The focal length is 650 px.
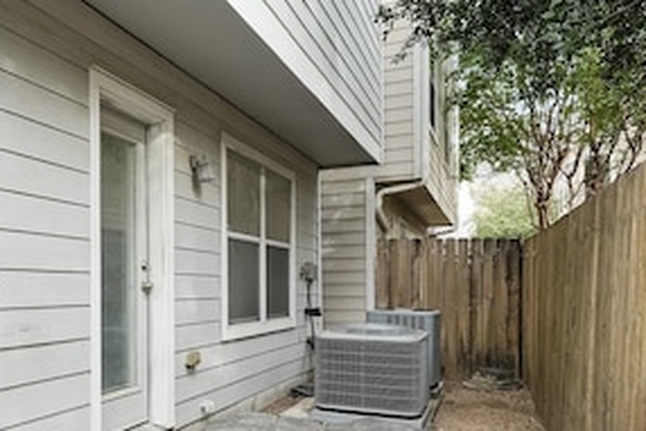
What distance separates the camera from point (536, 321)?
20.1 ft

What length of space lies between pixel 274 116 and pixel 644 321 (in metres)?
3.74

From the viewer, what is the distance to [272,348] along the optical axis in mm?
6068

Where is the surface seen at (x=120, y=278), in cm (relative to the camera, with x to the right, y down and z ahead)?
(-126, 39, 388)

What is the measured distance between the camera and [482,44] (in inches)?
198

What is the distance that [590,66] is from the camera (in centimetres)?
760

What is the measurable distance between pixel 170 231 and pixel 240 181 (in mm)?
1492

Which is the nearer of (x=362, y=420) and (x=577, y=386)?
(x=577, y=386)

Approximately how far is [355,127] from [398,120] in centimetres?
220

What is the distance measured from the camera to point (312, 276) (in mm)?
7295

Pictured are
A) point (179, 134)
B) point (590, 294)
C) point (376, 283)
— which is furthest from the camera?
point (376, 283)

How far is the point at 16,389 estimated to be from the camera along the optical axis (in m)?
2.66

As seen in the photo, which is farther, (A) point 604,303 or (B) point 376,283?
(B) point 376,283

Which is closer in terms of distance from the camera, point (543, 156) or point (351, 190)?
point (351, 190)

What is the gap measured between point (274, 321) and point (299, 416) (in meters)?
1.26

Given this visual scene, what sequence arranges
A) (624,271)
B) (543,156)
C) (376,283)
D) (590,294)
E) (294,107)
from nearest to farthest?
(624,271)
(590,294)
(294,107)
(376,283)
(543,156)

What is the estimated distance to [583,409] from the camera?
3.60 meters

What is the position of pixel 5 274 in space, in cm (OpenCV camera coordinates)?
(-141, 25, 267)

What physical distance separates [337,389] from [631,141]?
22.5ft

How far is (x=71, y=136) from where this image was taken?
325cm

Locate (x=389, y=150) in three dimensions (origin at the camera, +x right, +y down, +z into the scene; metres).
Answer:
(0.75, -0.78, 8.59)

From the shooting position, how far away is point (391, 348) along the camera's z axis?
4.91 metres

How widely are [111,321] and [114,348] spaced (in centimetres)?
17
